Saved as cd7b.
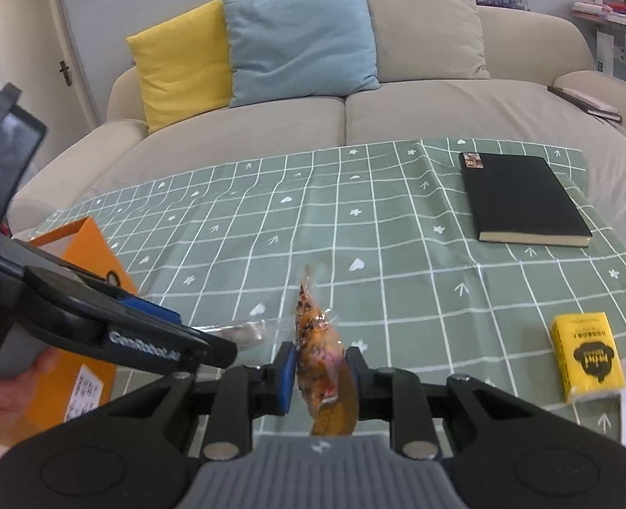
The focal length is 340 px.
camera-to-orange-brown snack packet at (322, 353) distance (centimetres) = 12.7
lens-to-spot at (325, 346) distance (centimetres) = 12.9
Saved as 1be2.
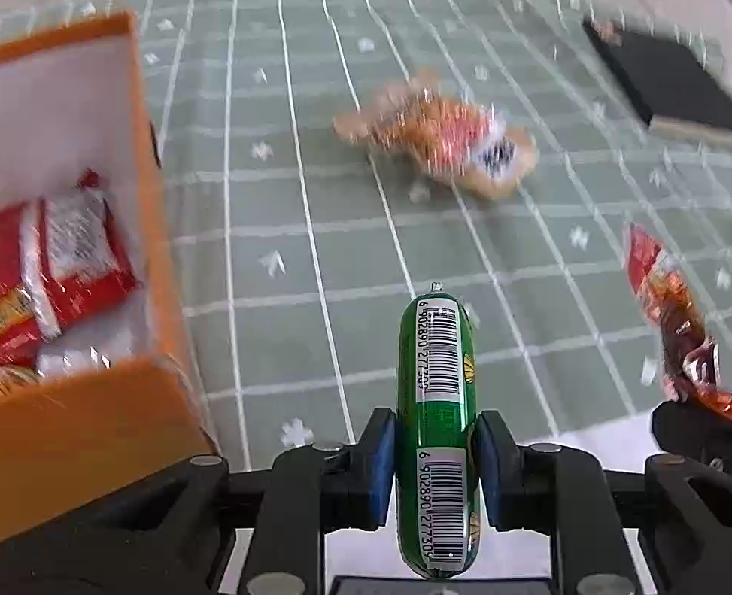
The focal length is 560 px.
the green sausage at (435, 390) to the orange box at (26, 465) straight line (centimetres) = 12.3
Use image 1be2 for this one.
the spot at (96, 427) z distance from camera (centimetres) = 14.0
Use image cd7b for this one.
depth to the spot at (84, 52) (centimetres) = 115.4
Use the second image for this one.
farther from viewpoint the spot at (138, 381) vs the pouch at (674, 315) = pouch at (674, 315)
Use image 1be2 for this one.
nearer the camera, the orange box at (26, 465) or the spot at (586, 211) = orange box at (26, 465)
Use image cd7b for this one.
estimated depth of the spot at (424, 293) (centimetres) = 29.0
